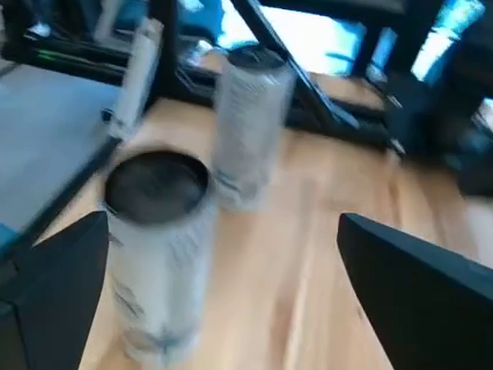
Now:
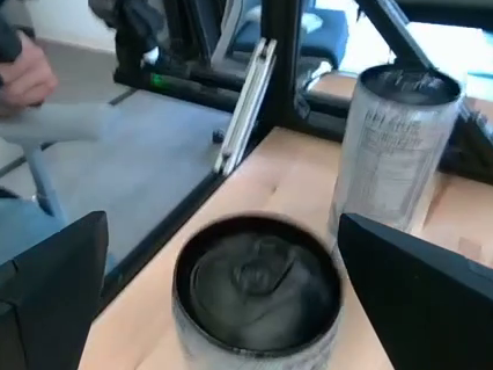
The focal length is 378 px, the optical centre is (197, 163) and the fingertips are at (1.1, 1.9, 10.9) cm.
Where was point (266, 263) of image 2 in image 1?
[164, 177]
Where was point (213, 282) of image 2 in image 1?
[131, 193]
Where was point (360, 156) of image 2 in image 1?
[229, 115]
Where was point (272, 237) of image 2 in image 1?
[167, 161]
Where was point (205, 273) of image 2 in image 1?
[125, 189]
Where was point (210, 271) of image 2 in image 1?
[128, 188]
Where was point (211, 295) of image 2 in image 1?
[130, 199]
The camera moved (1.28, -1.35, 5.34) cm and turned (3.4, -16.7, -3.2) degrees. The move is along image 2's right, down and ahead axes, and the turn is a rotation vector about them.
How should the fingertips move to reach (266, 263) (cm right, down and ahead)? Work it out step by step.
Same point in image 1: (164, 177)
Lens distortion: small
Corrected for the turn = (164, 177) rotated by (-3.4, 16.7, 3.2) degrees = (274, 201)
Disparity in y = 201 - 263 = -62 px
Pixels from centre = 201 - 163 = 38 px
Depth = (focal length * move down - pixels from centre * move ahead) / disparity = (378 * (-1.35) - 38 * 5.34) / (-62) = (-510.3 - 202.92) / (-62) = -713.22 / (-62) = 11.5 cm
Right of the camera = (x - centre x) * depth / focal length = (266 - 197) * 11.5 / 378 = 2.1 cm
Down from the camera = (y - centre y) * depth / focal length = (263 - 163) * 11.5 / 378 = 3.0 cm
From the fingertips = (right, down, depth) - fingertips = (2.1, 3.0, 11.5) - (1.1, 1.9, 10.9) = (1.0, 1.1, 0.6) cm
Between the fingers? maybe
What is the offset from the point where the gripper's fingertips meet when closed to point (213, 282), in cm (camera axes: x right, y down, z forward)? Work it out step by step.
Same point in image 1: (131, 193)
Lens distortion: small
Corrected for the turn = (131, 193) rotated by (-3.4, 16.7, 3.2) degrees = (240, 215)
Disparity in y = 215 - 282 = -67 px
Pixels from centre = 215 - 163 = 52 px
Depth = (focal length * move down - pixels from centre * move ahead) / disparity = (378 * (-1.35) - 52 * 5.34) / (-67) = (-510.3 - 277.68) / (-67) = -787.98 / (-67) = 11.8 cm
Right of the camera = (x - centre x) * depth / focal length = (213 - 197) * 11.8 / 378 = 0.5 cm
Down from the camera = (y - centre y) * depth / focal length = (282 - 163) * 11.8 / 378 = 3.7 cm
From the fingertips = (right, down, depth) - fingertips = (0.5, 3.7, 11.8) - (1.1, 1.9, 10.9) = (-0.6, 1.8, 0.9) cm
Between the fingers? no
